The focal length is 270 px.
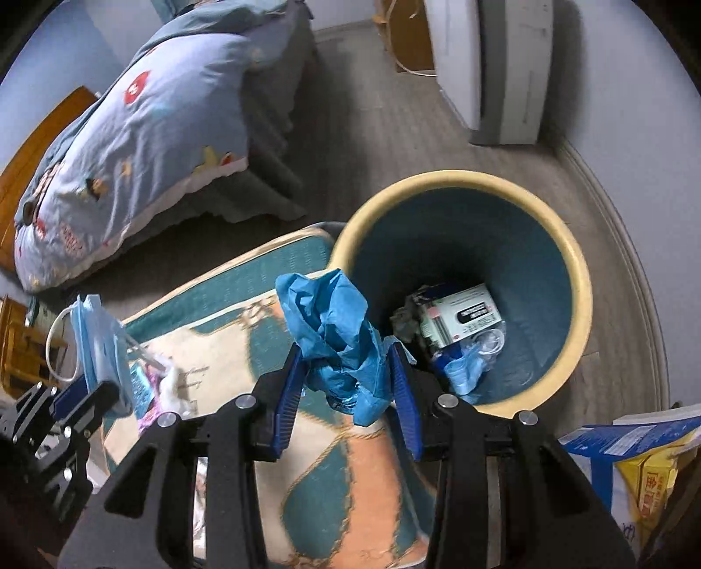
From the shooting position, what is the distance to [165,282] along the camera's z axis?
2.320 feet

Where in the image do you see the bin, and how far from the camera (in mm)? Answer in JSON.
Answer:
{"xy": [574, 267], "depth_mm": 193}

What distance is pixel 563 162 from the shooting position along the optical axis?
515 millimetres

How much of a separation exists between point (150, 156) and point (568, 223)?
87.1 cm

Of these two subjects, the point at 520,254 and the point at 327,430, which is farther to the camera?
the point at 520,254

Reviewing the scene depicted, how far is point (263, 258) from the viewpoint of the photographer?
32.0 cm

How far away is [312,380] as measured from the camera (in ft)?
0.38

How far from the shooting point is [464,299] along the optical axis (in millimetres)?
392

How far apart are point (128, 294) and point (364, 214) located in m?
0.96

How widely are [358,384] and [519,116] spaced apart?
79.1 centimetres

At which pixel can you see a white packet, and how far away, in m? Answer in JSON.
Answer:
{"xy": [460, 317], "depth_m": 0.377}

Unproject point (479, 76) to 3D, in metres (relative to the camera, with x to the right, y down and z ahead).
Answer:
(0.315, -0.500, 0.435)

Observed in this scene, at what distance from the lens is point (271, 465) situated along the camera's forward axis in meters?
0.22

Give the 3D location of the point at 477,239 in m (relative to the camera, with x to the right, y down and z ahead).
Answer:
(0.176, -0.064, 0.330)

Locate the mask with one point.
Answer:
[99, 342]

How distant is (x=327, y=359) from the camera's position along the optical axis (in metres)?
0.11

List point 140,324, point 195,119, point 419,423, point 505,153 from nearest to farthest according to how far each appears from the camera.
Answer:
1. point 419,423
2. point 195,119
3. point 140,324
4. point 505,153

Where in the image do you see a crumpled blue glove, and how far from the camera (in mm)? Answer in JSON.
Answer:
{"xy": [337, 324], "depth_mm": 100}

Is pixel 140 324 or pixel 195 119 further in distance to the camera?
pixel 140 324

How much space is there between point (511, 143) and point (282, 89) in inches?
27.74

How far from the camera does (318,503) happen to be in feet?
0.63
